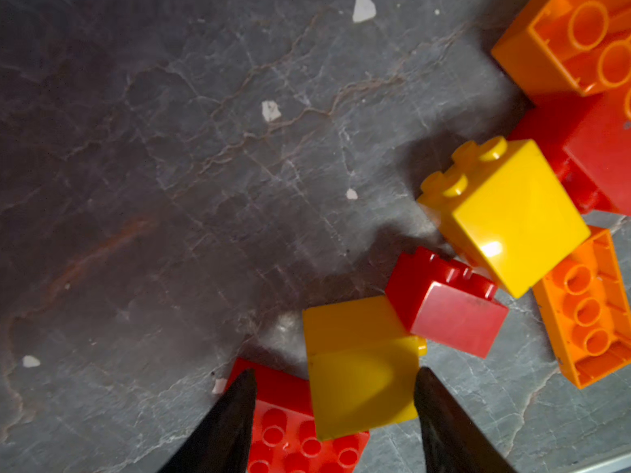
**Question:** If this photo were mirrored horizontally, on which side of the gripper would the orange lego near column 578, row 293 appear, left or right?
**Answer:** left

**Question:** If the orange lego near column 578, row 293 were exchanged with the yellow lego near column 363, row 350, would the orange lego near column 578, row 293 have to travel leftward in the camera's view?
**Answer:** yes

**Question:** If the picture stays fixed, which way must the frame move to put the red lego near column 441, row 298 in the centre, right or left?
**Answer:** right

